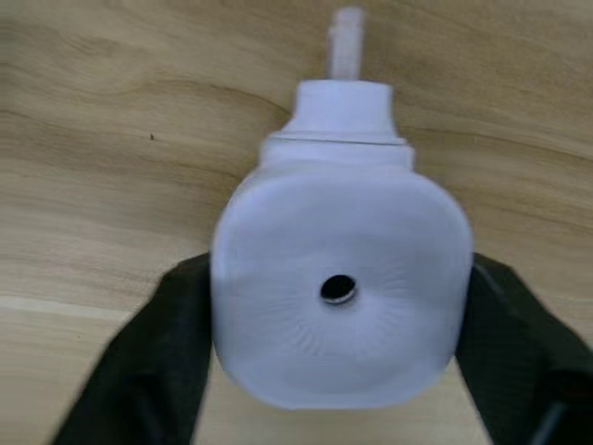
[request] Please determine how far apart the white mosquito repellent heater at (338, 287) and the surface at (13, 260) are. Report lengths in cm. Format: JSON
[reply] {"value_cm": 10.4}
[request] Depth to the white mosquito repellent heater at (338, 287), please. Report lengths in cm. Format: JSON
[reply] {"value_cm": 8.4}
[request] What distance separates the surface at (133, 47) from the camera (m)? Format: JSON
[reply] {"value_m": 0.097}
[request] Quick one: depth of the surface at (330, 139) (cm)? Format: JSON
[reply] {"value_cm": 7.6}
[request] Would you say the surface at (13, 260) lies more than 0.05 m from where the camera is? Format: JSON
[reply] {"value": true}
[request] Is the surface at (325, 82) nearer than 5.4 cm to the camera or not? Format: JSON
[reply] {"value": false}
